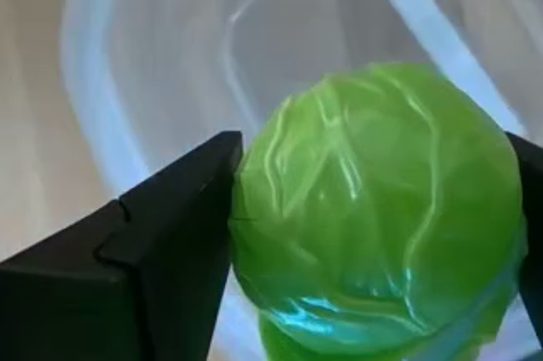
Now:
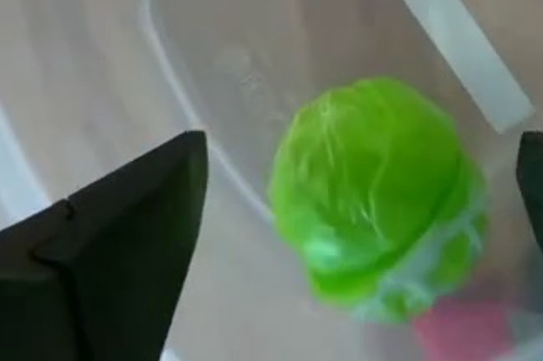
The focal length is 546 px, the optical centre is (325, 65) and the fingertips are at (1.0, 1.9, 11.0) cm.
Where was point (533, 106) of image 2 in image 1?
[527, 130]
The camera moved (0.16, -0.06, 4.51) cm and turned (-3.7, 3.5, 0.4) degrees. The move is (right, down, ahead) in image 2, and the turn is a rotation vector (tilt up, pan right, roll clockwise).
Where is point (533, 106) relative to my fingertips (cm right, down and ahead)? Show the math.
In image 1: (527, 130)
Lens distortion: small
Corrected for the turn = (527, 130) rotated by (3.7, -3.5, -0.4) degrees = (489, 92)
Shift in x = 489 - 533 = -44 px
Pixels from centre = 489 - 325 = 164 px
Depth = (focal length * move right - pixels from centre * move ahead) / shift = (546 * 0.16 - 164 * 4.51) / (-44) = (87.36 - 739.64) / (-44) = -652.28 / (-44) = 14.8 cm
Right of the camera = (x - centre x) * depth / focal length = (533 - 325) * 14.8 / 546 = 5.6 cm
Down from the camera = (y - centre y) * depth / focal length = (106 - 65) * 14.8 / 546 = 1.1 cm
From the fingertips = (right, down, depth) - fingertips = (5.6, 1.1, 14.8) - (1.0, 1.9, 11.0) = (4.6, -0.8, 3.8) cm
Would closing now pinch that exact spot? no
